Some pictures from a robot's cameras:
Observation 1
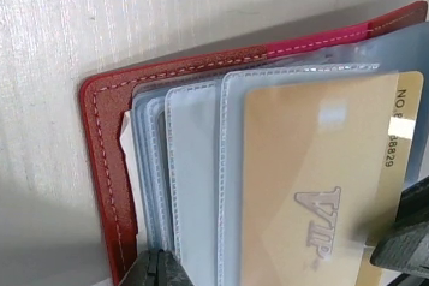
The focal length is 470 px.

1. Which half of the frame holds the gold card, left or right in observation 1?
right
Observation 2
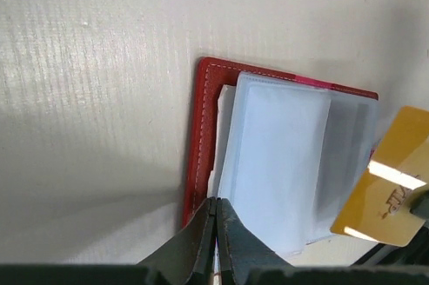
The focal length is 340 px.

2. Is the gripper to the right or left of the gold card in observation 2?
left
